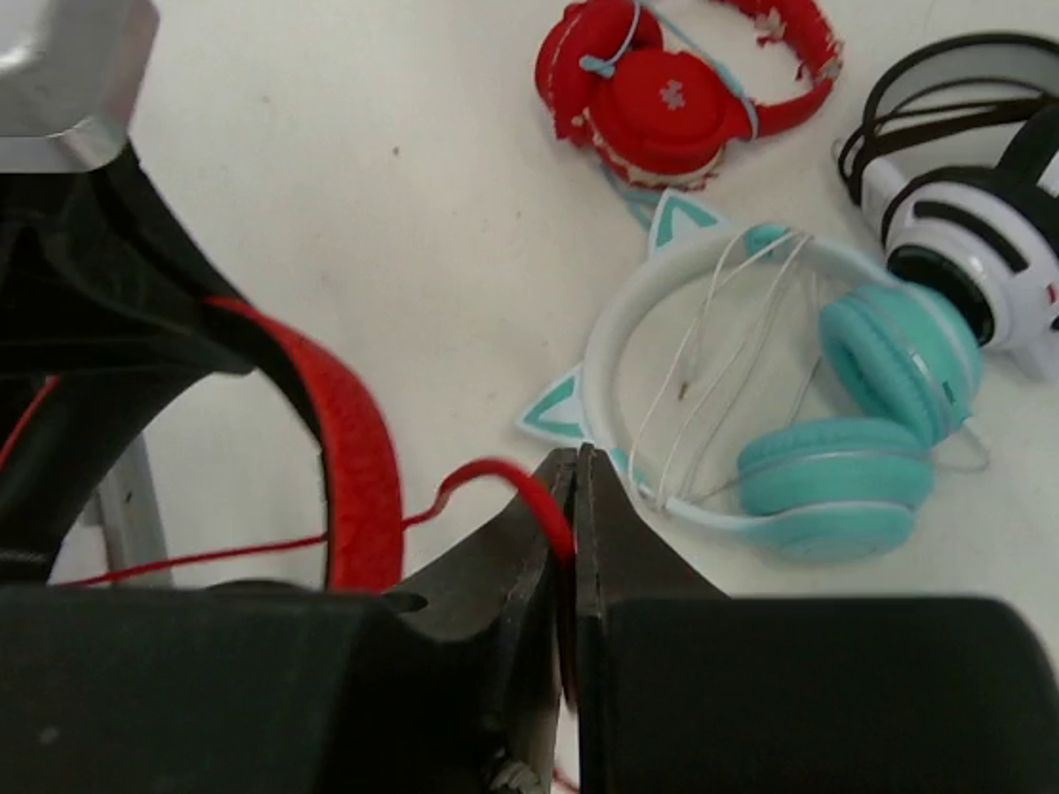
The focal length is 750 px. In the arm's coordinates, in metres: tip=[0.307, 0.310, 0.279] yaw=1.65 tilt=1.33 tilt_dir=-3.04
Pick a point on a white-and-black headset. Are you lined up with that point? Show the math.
White-and-black headset: at (1019, 200)
Where the gripper would land, going straight down: (636, 630)
Offset right in the picture ≈ 0.182 m
Offset up in the picture ≈ 0.174 m
Picture right, in the arm's axes = (cos(yaw), sin(yaw)) = (cos(1.65), sin(1.65)) = (-0.079, 0.997)
Picture up, in the arm's axes = (-sin(yaw), cos(yaw)) = (-0.997, -0.079)
Move = offset right · picture right + offset up · picture up = 0.182 · (-0.079, 0.997) + 0.174 · (-0.997, -0.079) = (-0.188, 0.168) m
Target = tip + move = (0.307, 0.310) + (-0.188, 0.168) = (0.119, 0.478) m
Distance to move = √((-0.188)² + 0.168²) = 0.252 m
Lined up (within 0.02 m)? 0.252 ≥ 0.02, so no
